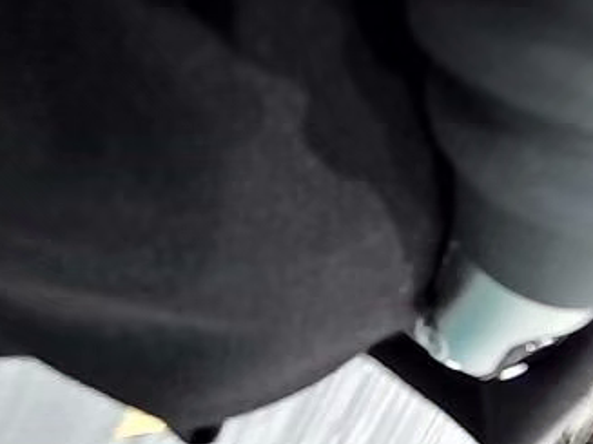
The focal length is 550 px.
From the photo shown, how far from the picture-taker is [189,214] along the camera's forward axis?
0.092 metres

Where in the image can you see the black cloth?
(118, 122)

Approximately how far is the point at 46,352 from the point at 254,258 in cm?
5.3

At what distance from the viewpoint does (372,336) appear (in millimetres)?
114

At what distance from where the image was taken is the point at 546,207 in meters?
0.077

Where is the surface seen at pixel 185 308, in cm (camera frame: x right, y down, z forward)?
(-2.0, 1.6, 10.1)

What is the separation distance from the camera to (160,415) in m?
0.116

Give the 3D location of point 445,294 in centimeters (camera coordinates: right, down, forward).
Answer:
(2.8, 1.4, 10.1)

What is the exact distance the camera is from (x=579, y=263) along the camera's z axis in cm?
8.6

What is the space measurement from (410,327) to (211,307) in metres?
0.038

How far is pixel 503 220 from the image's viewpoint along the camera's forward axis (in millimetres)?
85

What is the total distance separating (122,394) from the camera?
0.115m

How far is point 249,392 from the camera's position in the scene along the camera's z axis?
112 mm
